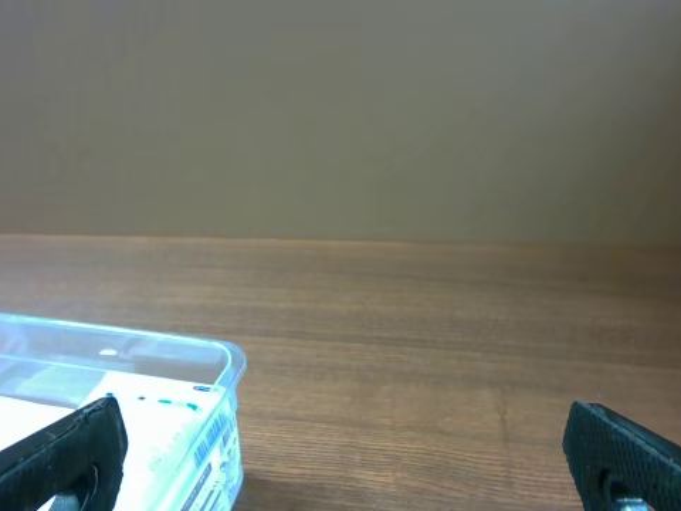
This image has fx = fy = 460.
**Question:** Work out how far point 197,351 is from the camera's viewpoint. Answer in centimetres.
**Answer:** Maybe 27.2 centimetres.

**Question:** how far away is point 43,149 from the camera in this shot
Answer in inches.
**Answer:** Estimated at 24.8 inches.

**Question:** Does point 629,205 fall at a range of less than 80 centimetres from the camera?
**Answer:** yes

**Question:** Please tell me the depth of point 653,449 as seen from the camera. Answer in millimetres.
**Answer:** Close to 69 millimetres.

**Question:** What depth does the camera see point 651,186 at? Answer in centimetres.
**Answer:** 52.1 centimetres, roughly.

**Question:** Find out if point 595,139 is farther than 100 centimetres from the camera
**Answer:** no

